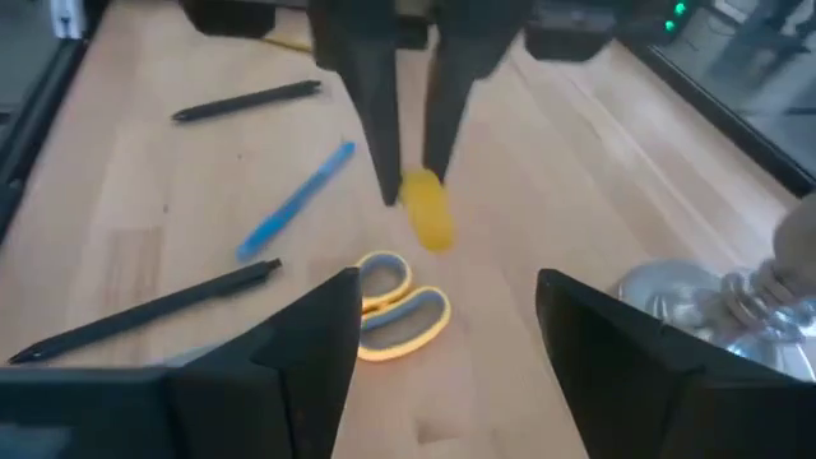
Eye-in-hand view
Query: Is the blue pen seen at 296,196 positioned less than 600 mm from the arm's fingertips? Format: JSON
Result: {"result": true}
